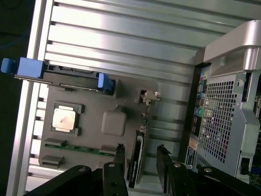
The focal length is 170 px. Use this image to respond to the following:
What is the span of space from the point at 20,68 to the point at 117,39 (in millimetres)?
208

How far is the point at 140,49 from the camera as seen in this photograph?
35.8 cm

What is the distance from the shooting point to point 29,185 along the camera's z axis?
1.183 feet

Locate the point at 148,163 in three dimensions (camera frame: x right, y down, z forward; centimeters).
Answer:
(3.8, 14.0, 36.2)

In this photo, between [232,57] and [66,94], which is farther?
[66,94]

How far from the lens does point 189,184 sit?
0.082 meters

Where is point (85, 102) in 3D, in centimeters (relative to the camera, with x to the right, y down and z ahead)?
(-9.0, 1.0, 35.1)

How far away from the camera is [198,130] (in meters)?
0.310

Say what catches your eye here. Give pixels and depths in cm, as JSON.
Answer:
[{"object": "open computer case", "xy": [220, 123], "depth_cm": 24.4}, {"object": "bench", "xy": [125, 36], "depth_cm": 35.9}, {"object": "grey tray", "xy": [90, 111], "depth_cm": 35.2}, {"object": "graphics card", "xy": [135, 163], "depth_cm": 27.9}]

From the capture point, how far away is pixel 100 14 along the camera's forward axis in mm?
357

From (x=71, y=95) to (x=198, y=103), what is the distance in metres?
0.253

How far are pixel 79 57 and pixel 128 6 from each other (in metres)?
0.148

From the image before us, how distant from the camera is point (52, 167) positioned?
32.9cm

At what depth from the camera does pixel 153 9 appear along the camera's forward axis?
357 mm

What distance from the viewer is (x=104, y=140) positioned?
1.161ft

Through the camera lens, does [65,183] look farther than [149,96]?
No

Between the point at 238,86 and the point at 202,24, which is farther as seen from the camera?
the point at 202,24

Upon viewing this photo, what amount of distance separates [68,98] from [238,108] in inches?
11.68
